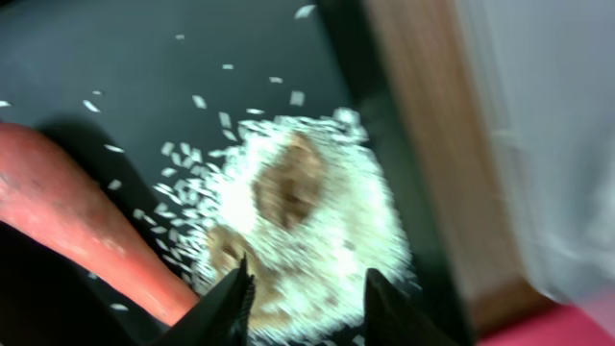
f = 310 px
How far ahead along the tool axis is the carrot @ (56, 207) from the TCP, in centimetres? No need to be exact. Format: JSON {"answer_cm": 4}
I need to point straight at the carrot @ (56, 207). How much left/right, how much up/down, in centimetres? No need to be exact. Format: JSON Positive means right and down. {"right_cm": -10, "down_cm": 0}
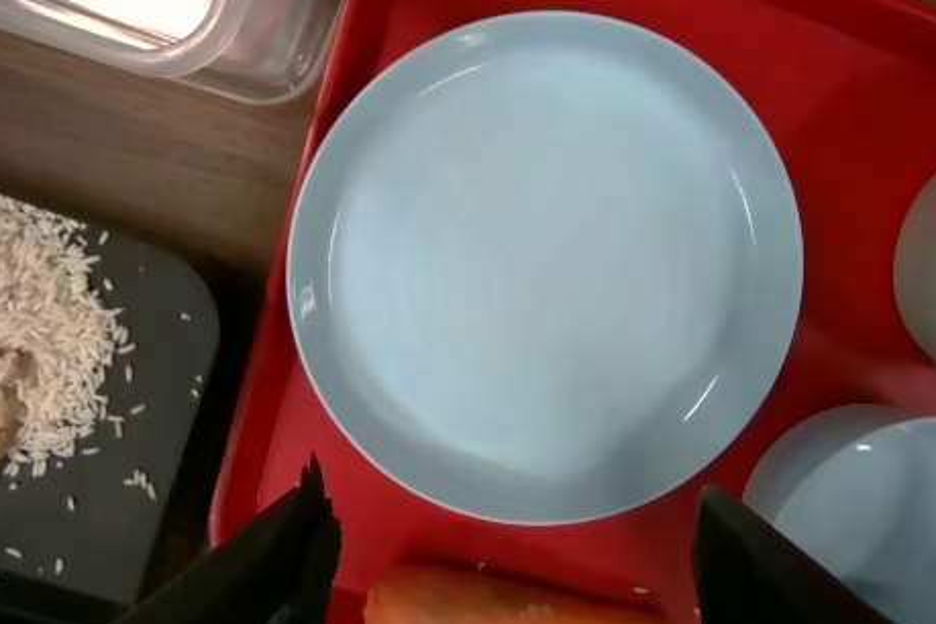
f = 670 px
How far ahead along the tool axis is the light blue plate @ (547, 262) from the TCP, in centimetres? No need to be exact. Format: JSON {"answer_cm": 16}
I need to point straight at the carrot @ (439, 610). How much left/right, how much up/down, in centimetres? No need to be exact. Format: JSON Use signs: + is right and down. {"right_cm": -3, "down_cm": 15}
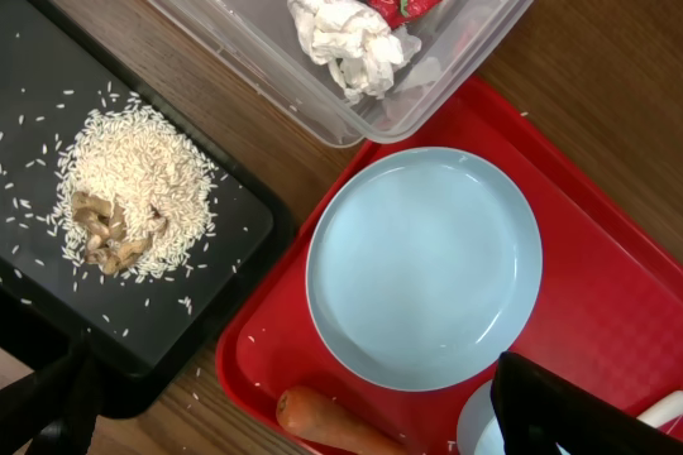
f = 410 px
How far ahead along the tool axis is the light blue plate @ (426, 257) from the TCP, in centimetres? No need to be exact. Format: JSON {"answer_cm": 21}
I need to point straight at the carrot @ (314, 418). How much left/right, how much up/down, in centimetres? No need to be exact. Format: JSON Count right and down as positive. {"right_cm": 1, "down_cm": 18}
